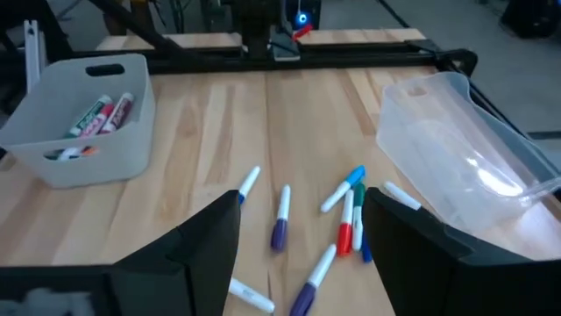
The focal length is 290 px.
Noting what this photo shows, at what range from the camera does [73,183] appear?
353 mm

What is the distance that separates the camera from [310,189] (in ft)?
1.174

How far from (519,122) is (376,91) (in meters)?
1.851

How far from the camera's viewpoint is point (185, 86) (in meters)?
0.525

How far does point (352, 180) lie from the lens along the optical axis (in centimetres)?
35.3

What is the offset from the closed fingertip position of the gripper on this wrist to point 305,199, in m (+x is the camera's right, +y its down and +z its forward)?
(0.022, 0.033, 0.238)

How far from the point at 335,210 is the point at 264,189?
90mm

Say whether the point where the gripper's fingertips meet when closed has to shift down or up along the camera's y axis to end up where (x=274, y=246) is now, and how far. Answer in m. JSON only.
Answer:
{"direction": "down", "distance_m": 0.073}

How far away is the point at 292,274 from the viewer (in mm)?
284

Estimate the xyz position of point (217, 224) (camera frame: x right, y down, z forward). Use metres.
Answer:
(-0.016, 0.018, 0.076)

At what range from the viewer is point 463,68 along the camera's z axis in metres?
0.559

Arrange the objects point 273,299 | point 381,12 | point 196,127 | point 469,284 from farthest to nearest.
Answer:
point 381,12, point 196,127, point 273,299, point 469,284

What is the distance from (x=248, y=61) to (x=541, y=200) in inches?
19.33

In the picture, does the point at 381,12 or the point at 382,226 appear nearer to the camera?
the point at 382,226

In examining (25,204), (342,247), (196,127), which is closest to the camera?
(342,247)

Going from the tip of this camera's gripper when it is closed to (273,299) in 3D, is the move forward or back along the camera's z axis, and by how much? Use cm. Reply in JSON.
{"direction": "forward", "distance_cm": 15.8}

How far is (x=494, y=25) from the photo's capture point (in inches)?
112.83

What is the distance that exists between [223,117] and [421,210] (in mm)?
312

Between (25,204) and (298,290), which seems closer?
(298,290)

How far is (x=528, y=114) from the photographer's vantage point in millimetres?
1838

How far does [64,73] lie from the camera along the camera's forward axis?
42.7cm

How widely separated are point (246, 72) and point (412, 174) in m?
0.359

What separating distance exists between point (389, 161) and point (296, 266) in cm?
19.9

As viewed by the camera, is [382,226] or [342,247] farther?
[342,247]

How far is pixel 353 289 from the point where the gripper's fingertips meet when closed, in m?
0.207

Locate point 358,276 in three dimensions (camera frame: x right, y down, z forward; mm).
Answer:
(79, 118, 282)

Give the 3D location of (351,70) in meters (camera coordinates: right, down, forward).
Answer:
(0.143, -0.170, 0.563)
